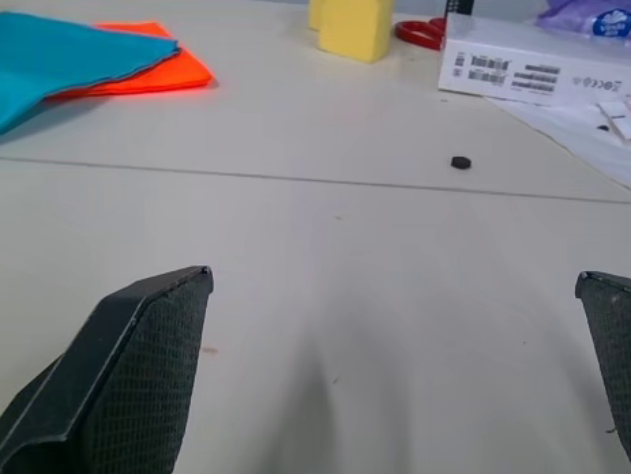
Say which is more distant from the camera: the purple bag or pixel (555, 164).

the purple bag

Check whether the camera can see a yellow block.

yes

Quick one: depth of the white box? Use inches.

14.3 in

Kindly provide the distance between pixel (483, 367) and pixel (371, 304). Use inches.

1.6 in

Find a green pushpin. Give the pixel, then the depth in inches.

no green pushpin in this image

